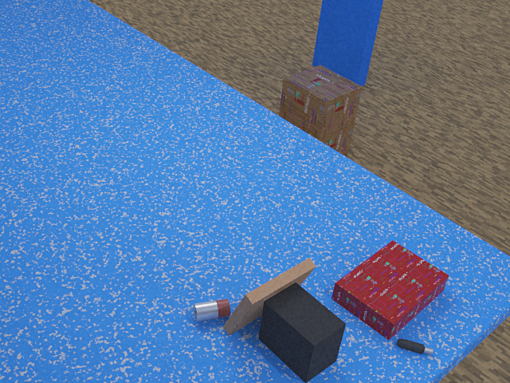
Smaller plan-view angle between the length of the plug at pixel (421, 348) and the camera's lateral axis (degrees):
16
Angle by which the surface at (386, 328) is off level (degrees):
90
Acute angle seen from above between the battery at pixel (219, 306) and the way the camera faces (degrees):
69
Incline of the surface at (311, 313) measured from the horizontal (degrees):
0
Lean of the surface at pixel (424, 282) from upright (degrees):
90
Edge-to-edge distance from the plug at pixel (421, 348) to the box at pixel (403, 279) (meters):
0.010
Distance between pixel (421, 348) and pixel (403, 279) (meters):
0.117
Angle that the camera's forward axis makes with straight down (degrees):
53
